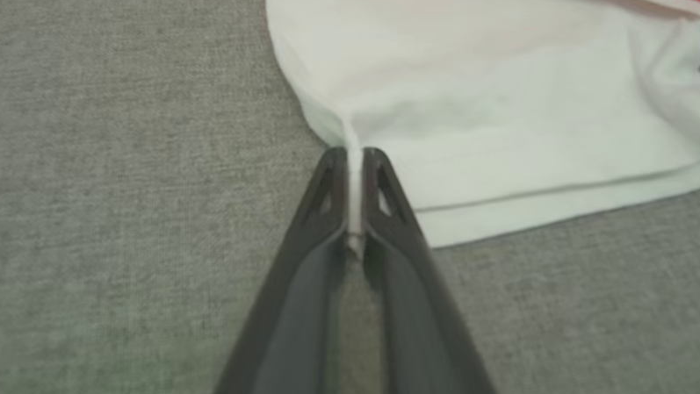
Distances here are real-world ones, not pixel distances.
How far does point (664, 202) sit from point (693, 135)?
21 millimetres

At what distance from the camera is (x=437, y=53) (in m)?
0.120

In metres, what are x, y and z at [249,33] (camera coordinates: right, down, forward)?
(-0.030, -0.048, 0.122)

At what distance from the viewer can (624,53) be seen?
120 mm

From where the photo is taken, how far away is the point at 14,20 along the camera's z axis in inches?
4.64

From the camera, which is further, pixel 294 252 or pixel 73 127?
pixel 73 127

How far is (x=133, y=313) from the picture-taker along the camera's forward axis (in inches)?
3.41

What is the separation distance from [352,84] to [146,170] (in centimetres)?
5.5

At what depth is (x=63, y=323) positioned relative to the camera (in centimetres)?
8.5

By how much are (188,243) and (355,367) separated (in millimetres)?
43

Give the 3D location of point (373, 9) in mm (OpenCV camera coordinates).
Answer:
(7, -59, 128)

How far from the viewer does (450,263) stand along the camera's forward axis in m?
0.096

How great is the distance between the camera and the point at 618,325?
9.4cm

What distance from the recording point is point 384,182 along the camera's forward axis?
9.4 cm

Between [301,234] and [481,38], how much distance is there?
8.5 cm

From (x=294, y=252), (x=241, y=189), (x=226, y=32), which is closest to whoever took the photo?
(x=294, y=252)

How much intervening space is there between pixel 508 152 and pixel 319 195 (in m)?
0.051

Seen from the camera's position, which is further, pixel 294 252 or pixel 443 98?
pixel 443 98

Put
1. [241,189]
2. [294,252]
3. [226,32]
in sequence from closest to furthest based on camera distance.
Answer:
[294,252] < [241,189] < [226,32]

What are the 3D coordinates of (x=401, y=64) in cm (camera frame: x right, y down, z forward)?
(1.4, -3.7, 11.7)

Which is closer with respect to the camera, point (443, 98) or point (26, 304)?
point (26, 304)

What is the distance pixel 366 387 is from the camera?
0.086 meters
